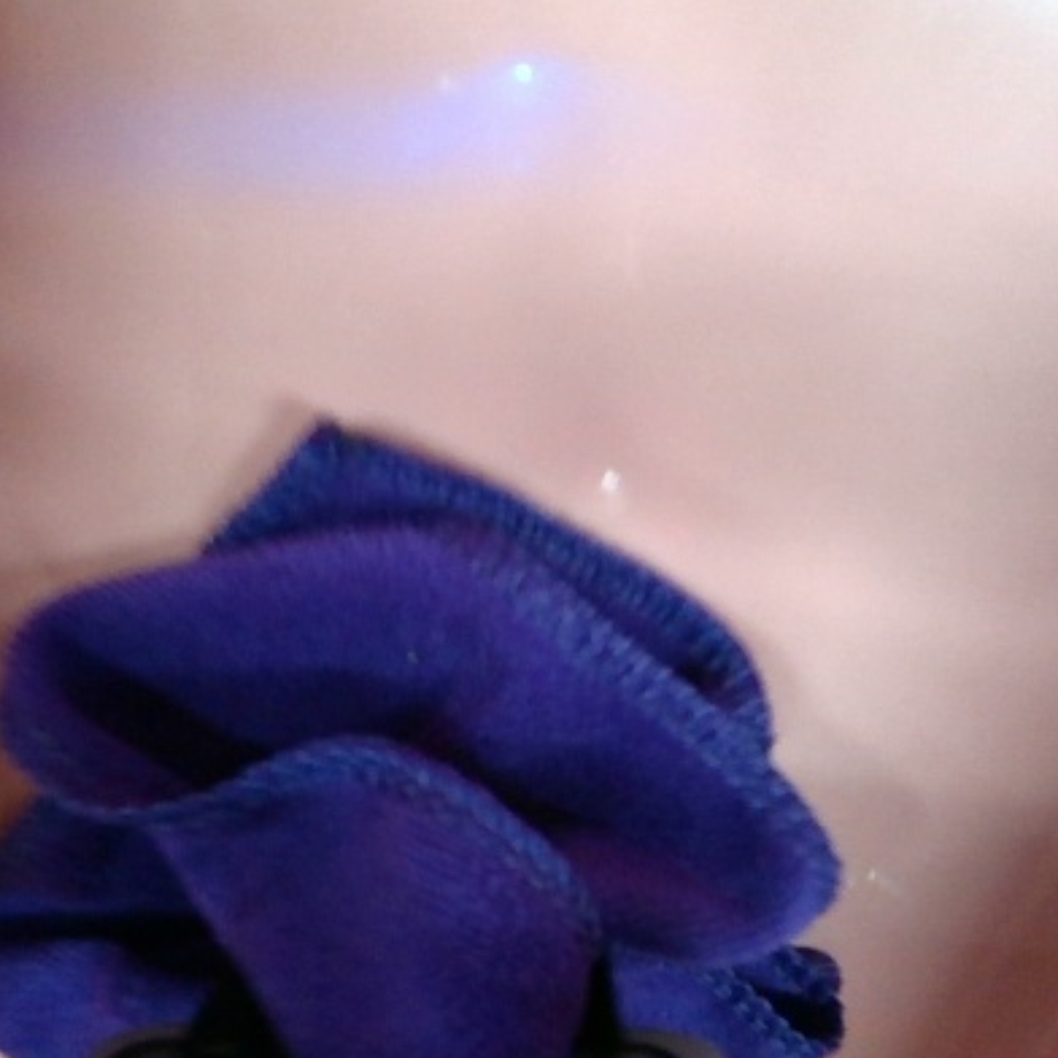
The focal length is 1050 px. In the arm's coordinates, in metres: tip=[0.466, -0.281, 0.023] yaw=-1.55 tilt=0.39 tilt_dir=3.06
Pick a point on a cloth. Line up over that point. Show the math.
Cloth: pixel (414, 765)
Going straight down, the gripper lands at: (431, 983)
Offset right in the image ≈ 0.000 m
Offset up in the image ≈ 0.049 m
Image right, in the arm's axes = (cos(yaw), sin(yaw)) = (cos(-1.55), sin(-1.55)) = (0.021, -1.000)
Image up, in the arm's axes = (-sin(yaw), cos(yaw)) = (1.000, 0.021)
Move = offset right × image right + offset up × image up = 0.000 × (0.021, -1.000) + 0.049 × (1.000, 0.021) = (0.049, 0.001) m
Goal = tip + move = (0.466, -0.281) + (0.049, 0.001) = (0.515, -0.280) m
Distance to move = √(0.049² + 0.001²) = 0.049 m
Lined up before moving (within 0.02 m)? 0.049 ≥ 0.02, so no
